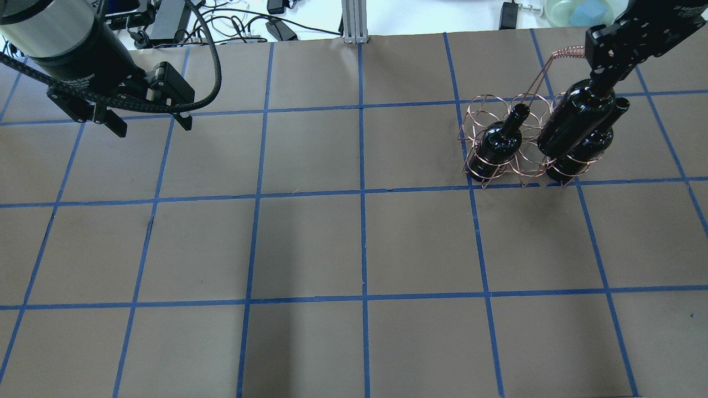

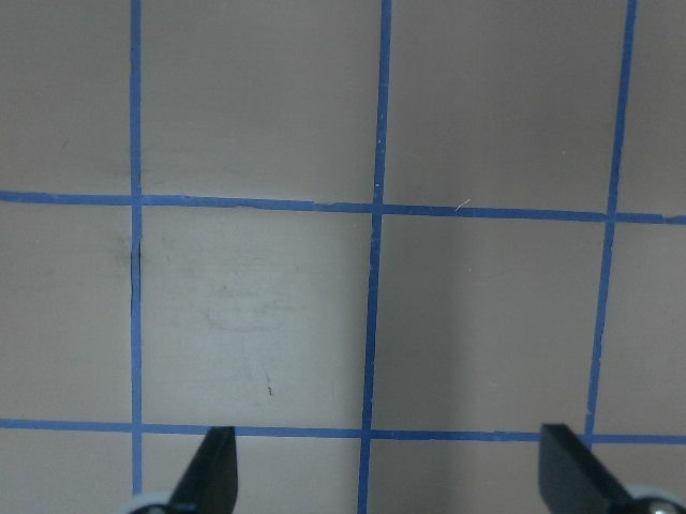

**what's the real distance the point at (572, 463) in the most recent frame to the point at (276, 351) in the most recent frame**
Roughly 41.4 cm.

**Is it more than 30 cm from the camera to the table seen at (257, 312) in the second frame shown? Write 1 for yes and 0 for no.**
1

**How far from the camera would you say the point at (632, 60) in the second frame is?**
Roughly 49.2 cm.

